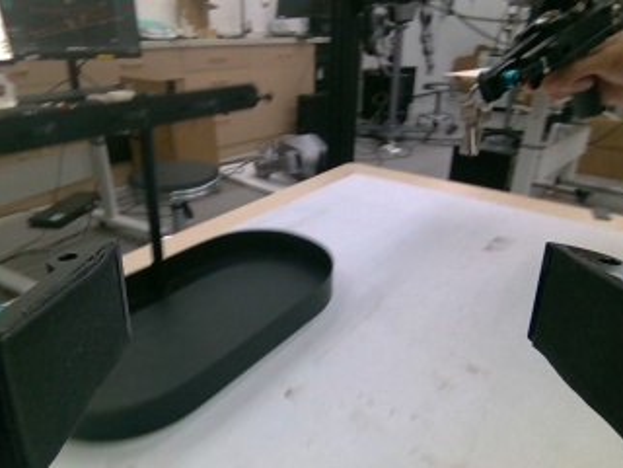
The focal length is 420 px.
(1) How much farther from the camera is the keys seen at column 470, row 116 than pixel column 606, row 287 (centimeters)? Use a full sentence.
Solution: Seen from the camera, the keys seen at column 470, row 116 lies further off than pixel column 606, row 287 by about 34.0 centimetres.
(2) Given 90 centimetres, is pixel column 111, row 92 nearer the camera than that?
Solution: Nope.
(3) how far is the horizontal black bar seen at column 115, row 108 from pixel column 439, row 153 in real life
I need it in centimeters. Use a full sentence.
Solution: The straight-line distance between pixel column 439, row 153 and the horizontal black bar seen at column 115, row 108 is 342.8 centimetres.
